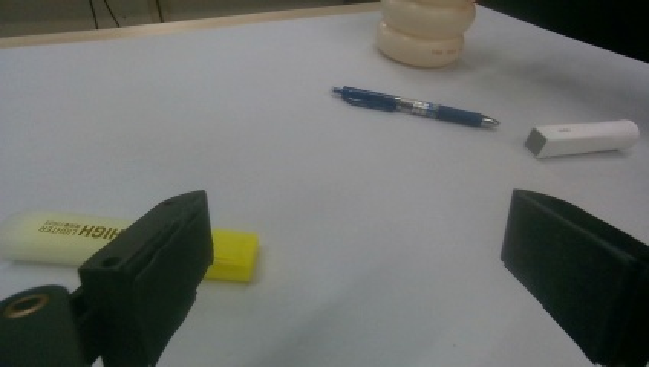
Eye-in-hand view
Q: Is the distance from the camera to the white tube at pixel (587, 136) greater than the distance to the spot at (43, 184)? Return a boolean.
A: True
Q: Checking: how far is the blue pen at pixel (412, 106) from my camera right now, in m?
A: 0.286 m, roughly.
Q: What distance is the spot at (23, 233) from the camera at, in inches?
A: It's about 6.0 in away.
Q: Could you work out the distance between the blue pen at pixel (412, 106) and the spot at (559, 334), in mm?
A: About 193 mm.
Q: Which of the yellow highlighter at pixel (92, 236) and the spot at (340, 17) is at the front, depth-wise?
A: The yellow highlighter at pixel (92, 236), it seems.
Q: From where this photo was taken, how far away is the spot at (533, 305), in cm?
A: 16.5 cm, roughly.
